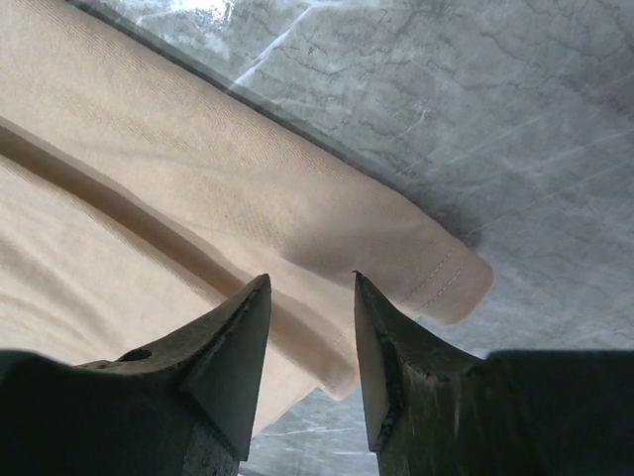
(1) how far is the point at <530, 123> from the point at <490, 442> in real life
Roughly is fine. Write numbers in words.
Solution: eleven centimetres
(2) How much distance separates the camera from the point at <490, 442>? Roughly is fine. Write numbers in words.
Solution: three centimetres
(3) is the point at <400, 306> more distant from the lens than the point at <490, 114>
Solution: yes
(4) What distance is there between the point at <400, 306> and the point at <286, 445>? Roughly is fine. Write numbers in words.
Solution: twenty-four centimetres
(5) Taking the point at <530, 123> as the reference, how far behind it is the point at <208, 247> in depth? Roughly is fine. Write numbers in words.
Solution: five centimetres
(6) which is deeper the point at <112, 26> or the point at <286, 445>
Solution: the point at <286, 445>
(7) Distance from the point at <208, 247> to the point at <490, 114>? Roughly is fine. Write numbers in words.
Solution: twelve centimetres
